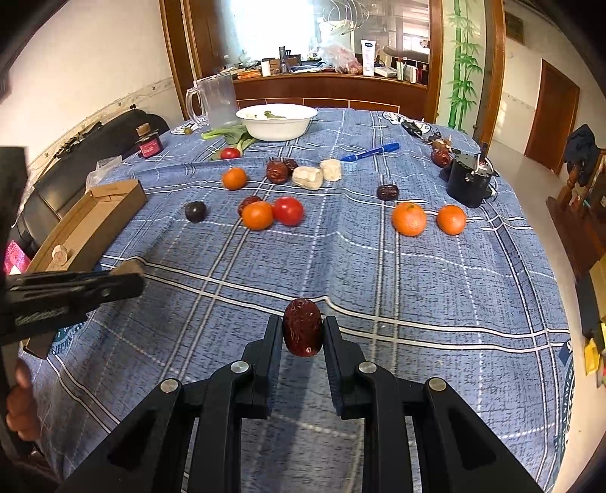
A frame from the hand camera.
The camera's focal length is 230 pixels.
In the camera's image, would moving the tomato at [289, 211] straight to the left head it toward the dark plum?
yes

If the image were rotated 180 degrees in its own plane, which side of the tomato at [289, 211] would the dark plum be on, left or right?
right

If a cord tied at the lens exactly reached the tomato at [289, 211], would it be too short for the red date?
no

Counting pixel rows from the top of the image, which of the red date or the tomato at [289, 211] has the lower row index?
the tomato

